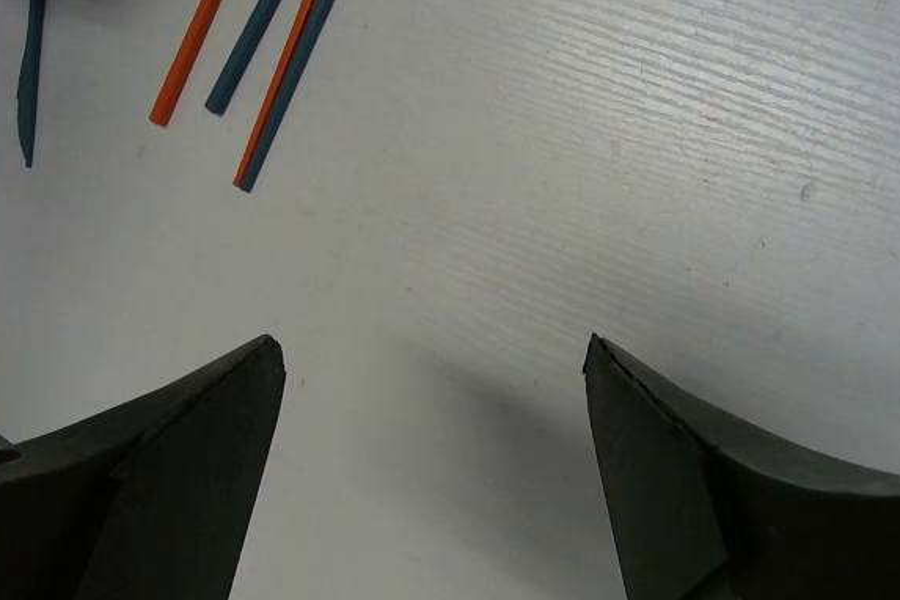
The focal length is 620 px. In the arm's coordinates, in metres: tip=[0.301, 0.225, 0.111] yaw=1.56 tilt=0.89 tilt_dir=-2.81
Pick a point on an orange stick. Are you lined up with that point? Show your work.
Orange stick: at (209, 7)
Going straight down, the gripper lands at: (539, 312)
Offset right in the image: about -0.154 m
Offset up in the image: about 0.134 m
Image right, in the arm's axes = (cos(yaw), sin(yaw)) = (cos(1.56), sin(1.56)) = (0.011, 1.000)
Image up, in the arm's axes = (-sin(yaw), cos(yaw)) = (-1.000, 0.011)
Move = offset right * image right + offset up * image up = -0.154 * (0.011, 1.000) + 0.134 * (-1.000, 0.011) = (-0.136, -0.153) m
Target = tip + move = (0.301, 0.225) + (-0.136, -0.153) = (0.165, 0.072) m
Distance to move = sqrt((-0.136)^2 + (-0.153)^2) = 0.205 m
Lined up (within 0.02 m)? 0.205 >= 0.02, so no
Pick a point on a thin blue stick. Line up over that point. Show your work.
Thin blue stick: at (226, 85)
Going straight down, the gripper lands at: (539, 312)
Offset right in the image: about -0.144 m
Offset up in the image: about 0.098 m
Image right, in the arm's axes = (cos(yaw), sin(yaw)) = (cos(1.56), sin(1.56)) = (0.011, 1.000)
Image up, in the arm's axes = (-sin(yaw), cos(yaw)) = (-1.000, 0.011)
Move = offset right * image right + offset up * image up = -0.144 * (0.011, 1.000) + 0.098 * (-1.000, 0.011) = (-0.100, -0.143) m
Target = tip + move = (0.301, 0.225) + (-0.100, -0.143) = (0.201, 0.082) m
Distance to move = sqrt((-0.100)^2 + (-0.143)^2) = 0.174 m
Lined up before the move (within 0.02 m)? 0.174 >= 0.02, so no
